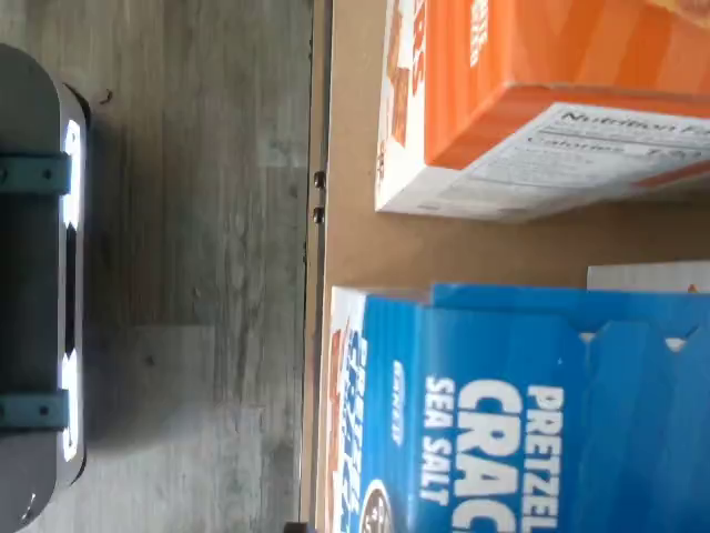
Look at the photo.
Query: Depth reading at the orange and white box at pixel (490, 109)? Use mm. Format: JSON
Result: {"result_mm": 134}
